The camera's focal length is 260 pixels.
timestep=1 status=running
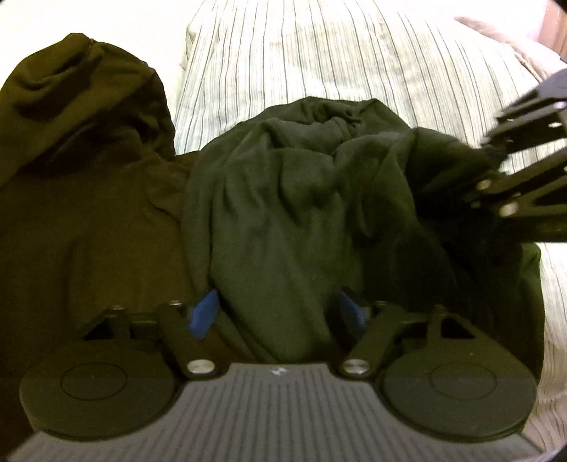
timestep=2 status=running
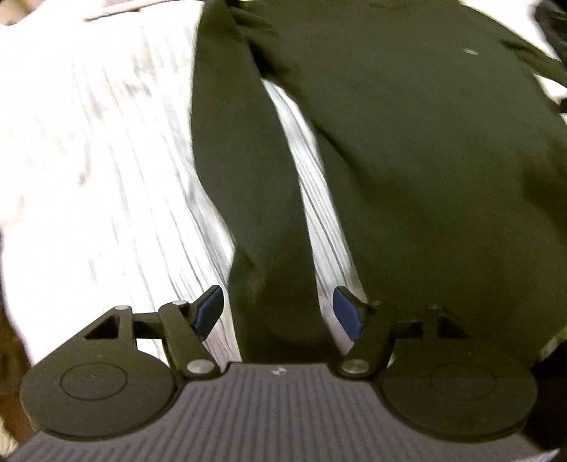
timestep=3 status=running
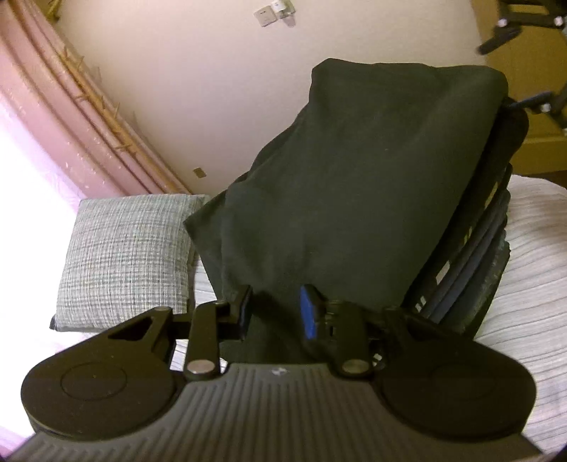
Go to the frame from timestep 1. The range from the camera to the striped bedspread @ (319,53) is 0.27 m.
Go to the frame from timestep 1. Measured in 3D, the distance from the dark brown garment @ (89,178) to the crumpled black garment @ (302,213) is 0.15 m.
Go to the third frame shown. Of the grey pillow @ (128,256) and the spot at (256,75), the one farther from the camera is the spot at (256,75).
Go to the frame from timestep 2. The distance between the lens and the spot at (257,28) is 0.22 m.
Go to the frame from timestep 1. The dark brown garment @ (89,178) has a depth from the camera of 0.14 m.
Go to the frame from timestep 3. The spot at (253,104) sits 1.44 m from the camera.
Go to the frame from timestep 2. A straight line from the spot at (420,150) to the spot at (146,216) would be 0.24 m long.
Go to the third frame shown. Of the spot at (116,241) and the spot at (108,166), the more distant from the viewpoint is the spot at (108,166).
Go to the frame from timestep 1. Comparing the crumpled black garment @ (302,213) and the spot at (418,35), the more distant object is the spot at (418,35).
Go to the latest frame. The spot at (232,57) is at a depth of 1.20 m.
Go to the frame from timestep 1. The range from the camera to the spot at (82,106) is 0.12 m.
